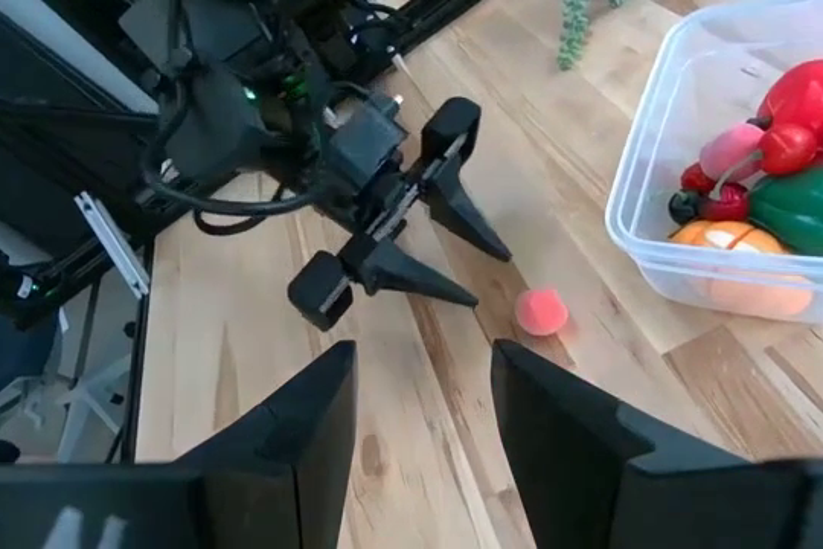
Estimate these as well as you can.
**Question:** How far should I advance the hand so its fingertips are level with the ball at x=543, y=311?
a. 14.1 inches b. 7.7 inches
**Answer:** b

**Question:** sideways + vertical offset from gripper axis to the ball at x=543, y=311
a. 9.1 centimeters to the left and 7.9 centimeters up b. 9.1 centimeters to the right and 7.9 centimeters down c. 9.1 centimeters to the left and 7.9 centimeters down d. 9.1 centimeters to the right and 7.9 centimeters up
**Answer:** b

